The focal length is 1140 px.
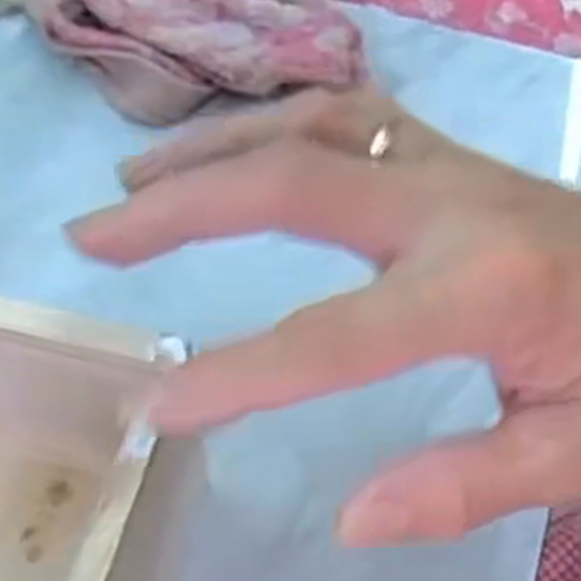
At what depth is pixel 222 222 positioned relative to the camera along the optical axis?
26.0cm

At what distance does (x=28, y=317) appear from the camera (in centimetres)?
29.9

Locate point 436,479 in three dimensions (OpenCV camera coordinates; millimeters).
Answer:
(33, 43, 254)

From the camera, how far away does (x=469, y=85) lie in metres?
0.467

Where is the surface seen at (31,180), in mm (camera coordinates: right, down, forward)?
(-97, -41, 441)

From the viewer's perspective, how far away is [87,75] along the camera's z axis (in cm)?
46.0

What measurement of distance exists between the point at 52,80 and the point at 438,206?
0.247m

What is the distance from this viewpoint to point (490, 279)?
0.252 meters

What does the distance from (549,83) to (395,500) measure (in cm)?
26.9

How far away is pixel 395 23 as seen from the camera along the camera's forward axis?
479mm

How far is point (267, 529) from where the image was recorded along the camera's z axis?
35.8 centimetres

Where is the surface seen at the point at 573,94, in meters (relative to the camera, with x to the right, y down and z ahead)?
(0.117, -0.081, 0.466)

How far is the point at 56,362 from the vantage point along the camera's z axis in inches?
11.98

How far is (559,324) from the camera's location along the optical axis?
0.830ft
